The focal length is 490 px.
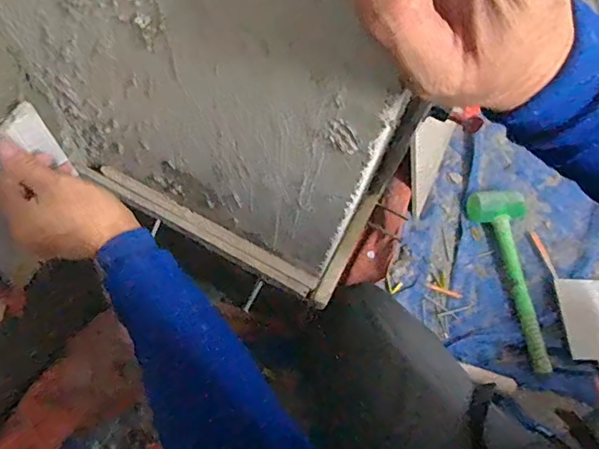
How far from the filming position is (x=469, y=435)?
0.581 meters

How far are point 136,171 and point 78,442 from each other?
0.459 meters

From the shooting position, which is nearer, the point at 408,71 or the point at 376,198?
the point at 408,71

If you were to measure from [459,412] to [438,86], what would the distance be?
0.520 meters

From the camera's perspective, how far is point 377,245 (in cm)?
90.7

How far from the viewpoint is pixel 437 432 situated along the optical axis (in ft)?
1.912

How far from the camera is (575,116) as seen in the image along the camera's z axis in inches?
9.35

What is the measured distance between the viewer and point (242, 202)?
0.457 metres

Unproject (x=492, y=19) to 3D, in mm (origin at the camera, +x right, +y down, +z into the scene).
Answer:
(67, -72, 173)

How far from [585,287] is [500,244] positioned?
0.162 metres

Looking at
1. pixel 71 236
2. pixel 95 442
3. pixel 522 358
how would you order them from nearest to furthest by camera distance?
1. pixel 71 236
2. pixel 95 442
3. pixel 522 358

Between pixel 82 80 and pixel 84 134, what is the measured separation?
12.4 cm

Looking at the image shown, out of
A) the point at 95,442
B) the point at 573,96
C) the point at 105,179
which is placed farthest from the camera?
the point at 95,442

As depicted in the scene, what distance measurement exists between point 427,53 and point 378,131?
85 millimetres

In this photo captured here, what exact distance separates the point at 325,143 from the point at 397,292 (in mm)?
671

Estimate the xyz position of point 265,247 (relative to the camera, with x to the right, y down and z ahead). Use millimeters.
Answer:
(-38, 25, 534)

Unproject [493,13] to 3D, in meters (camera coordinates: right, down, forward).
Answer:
(0.067, -0.073, 0.172)

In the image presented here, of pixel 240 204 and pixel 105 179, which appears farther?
pixel 105 179

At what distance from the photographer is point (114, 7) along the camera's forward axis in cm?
28.4

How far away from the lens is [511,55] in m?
0.186

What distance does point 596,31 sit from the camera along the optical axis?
22.4cm

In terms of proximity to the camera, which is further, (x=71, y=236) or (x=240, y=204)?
(x=240, y=204)

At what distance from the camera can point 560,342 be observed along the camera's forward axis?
3.036 feet
